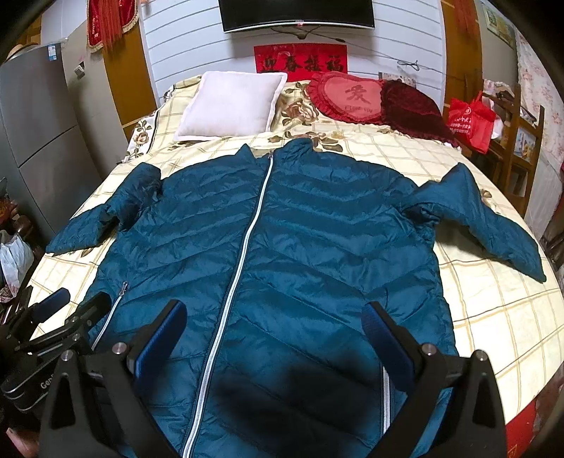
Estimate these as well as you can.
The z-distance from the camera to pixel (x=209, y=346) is 203 mm.
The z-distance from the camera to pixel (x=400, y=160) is 501 mm.
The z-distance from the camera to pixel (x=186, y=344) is 202 mm.
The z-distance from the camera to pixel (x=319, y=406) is 147 mm.
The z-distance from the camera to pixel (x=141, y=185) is 380 mm.
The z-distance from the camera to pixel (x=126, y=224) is 339 mm.
